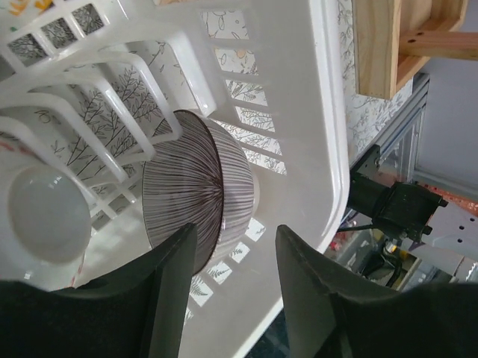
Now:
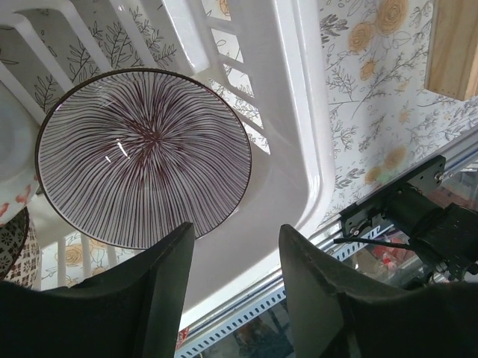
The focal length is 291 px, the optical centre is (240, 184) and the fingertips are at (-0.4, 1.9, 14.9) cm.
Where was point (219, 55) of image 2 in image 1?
[231, 100]
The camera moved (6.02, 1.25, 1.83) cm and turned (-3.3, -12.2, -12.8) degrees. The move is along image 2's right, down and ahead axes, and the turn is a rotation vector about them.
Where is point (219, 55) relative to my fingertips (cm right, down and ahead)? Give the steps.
In image 1: (231, 100)
Lens distortion: small
Without the rotation = (231, 100) rotated by (3.3, 12.2, 12.8) degrees = (315, 87)
Parallax in x = 315 - 219 = 96 px
Pixels from centre = 315 - 240 = 75 px
Depth = (focal length · move right - pixels from centre · move ahead) / parallax = (291 · 6.02 - 75 · 1.83) / 96 = (1751.82 - 137.25) / 96 = 1614.57 / 96 = 16.8 cm
Right of the camera = (x - centre x) · depth / focal length = (219 - 240) · 16.8 / 291 = -1.2 cm
Down from the camera = (y - centre y) · depth / focal length = (55 - 184) · 16.8 / 291 = -7.4 cm
Offset = (right, down, depth) - fingertips = (-1.2, -7.4, 16.8) - (-0.4, 1.9, 14.9) = (-0.8, -9.3, 1.9) cm
Between the fingers? no
